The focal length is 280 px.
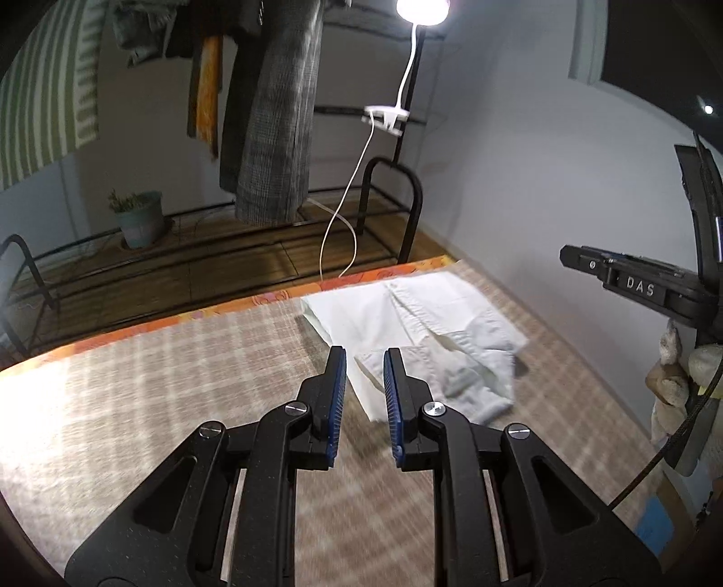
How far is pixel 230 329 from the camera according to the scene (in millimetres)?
269

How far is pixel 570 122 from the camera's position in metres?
0.531

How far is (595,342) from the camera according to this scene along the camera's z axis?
644 mm

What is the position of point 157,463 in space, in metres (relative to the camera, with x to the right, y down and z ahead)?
(-0.164, 0.140, 0.146)

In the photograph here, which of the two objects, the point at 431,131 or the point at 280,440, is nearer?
the point at 280,440

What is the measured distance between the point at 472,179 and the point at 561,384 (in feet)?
2.828

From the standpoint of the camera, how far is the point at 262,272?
33.12 inches

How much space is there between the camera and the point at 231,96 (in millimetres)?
428

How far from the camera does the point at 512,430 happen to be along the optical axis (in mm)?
61

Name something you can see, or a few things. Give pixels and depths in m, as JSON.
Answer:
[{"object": "small white garment", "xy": [420, 334], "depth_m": 0.313}, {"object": "checked beige cloth", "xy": [180, 384], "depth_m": 0.207}, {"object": "potted plant", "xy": [137, 216], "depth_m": 0.454}]

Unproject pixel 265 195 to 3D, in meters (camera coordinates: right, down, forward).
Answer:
(-0.175, -0.171, 0.470)

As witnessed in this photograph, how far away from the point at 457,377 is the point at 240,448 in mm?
250

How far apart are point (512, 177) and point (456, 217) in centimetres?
31.4

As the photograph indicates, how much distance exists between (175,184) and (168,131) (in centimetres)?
20.2

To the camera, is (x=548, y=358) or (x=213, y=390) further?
(x=548, y=358)

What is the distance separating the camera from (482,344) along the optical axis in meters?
0.288

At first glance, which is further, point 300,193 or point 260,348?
point 300,193

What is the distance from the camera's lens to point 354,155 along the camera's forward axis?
1.135m
